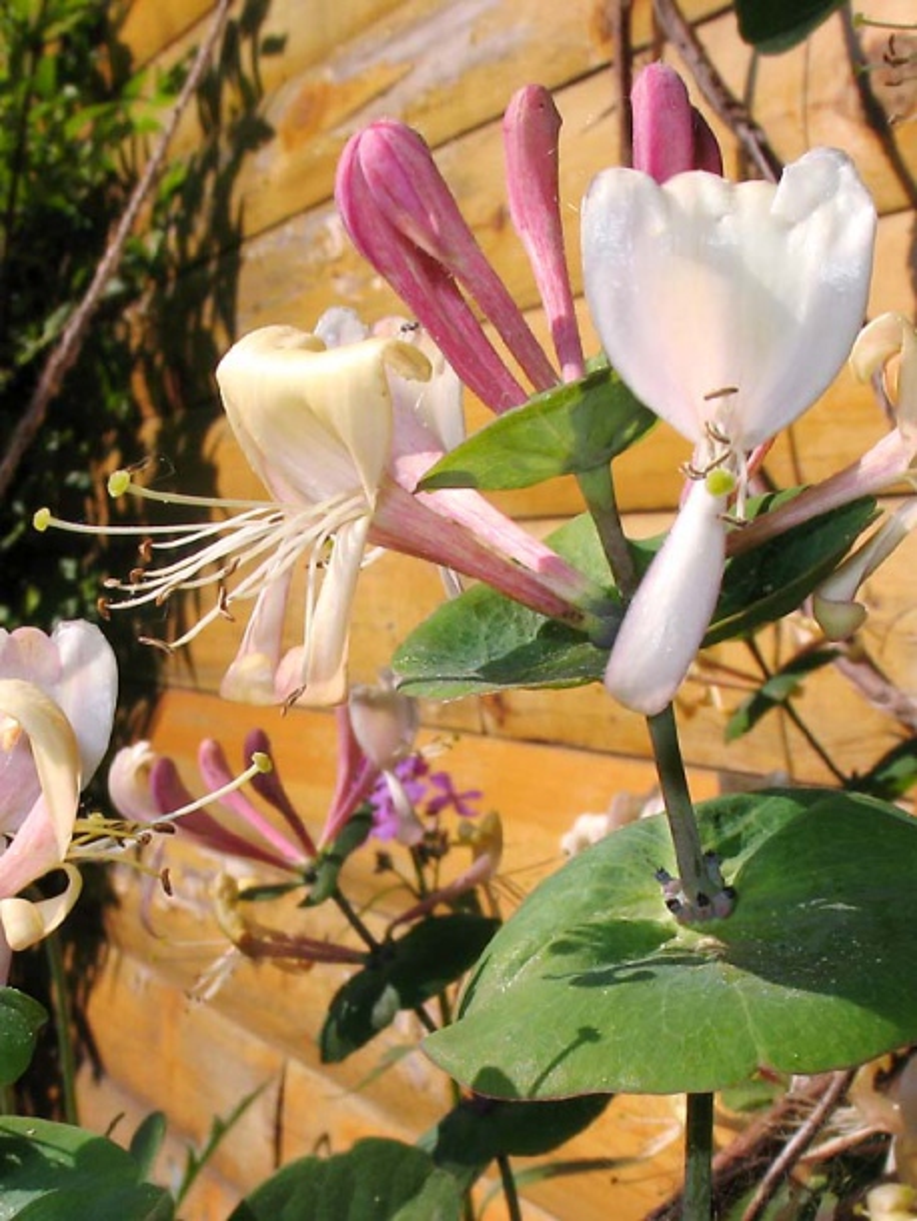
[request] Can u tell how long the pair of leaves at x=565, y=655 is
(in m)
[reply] 0.059
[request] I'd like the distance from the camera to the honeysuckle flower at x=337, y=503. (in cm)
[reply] 22.1
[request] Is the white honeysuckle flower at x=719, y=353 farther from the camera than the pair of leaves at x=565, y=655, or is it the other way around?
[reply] pair of leaves
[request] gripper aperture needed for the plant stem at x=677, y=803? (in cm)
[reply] 0.3
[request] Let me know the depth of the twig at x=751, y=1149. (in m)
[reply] 0.322
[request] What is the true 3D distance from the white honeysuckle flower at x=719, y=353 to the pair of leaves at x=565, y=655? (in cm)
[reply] 5.0
